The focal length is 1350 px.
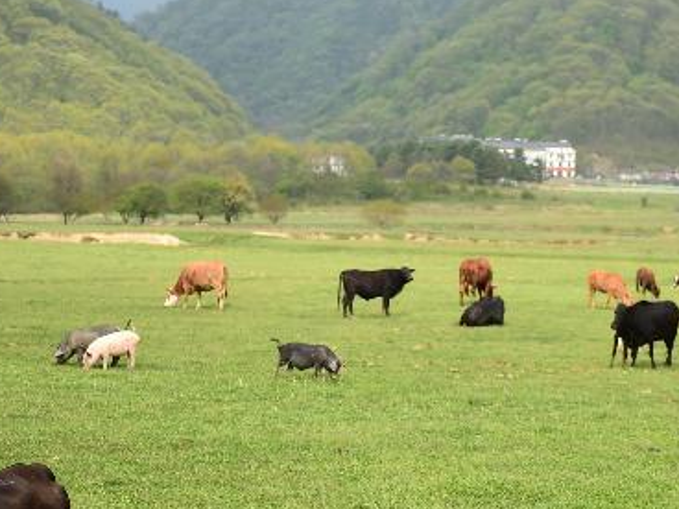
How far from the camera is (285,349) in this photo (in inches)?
936

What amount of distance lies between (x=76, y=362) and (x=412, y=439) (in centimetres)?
909

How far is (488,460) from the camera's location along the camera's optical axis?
16.3m

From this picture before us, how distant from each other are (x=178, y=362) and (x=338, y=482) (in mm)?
10506

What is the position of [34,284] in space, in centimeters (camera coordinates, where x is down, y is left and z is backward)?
(94, 923, -4219)

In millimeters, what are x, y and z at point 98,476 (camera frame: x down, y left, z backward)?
(2477, 2657, -15293)

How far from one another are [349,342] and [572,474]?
13.6 meters

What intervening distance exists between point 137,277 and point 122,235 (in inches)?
1154

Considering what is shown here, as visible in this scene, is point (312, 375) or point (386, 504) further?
point (312, 375)

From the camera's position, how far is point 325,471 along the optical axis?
1573 centimetres

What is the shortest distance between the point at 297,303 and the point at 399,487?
77.9 ft

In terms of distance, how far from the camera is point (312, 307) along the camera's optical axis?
37532 millimetres

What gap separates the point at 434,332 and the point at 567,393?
9.57m

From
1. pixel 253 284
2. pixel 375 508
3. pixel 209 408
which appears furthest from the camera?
pixel 253 284

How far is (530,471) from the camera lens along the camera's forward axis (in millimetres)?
15728

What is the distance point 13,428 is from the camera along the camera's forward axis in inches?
707

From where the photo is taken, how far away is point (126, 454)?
1656 cm

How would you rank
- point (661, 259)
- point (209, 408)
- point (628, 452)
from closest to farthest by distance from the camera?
point (628, 452) < point (209, 408) < point (661, 259)

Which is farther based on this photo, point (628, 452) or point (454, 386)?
point (454, 386)

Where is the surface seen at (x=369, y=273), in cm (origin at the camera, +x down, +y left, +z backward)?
(52, -83, -3623)

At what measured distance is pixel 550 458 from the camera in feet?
54.1

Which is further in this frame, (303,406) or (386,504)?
(303,406)

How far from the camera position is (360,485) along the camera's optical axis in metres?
14.9
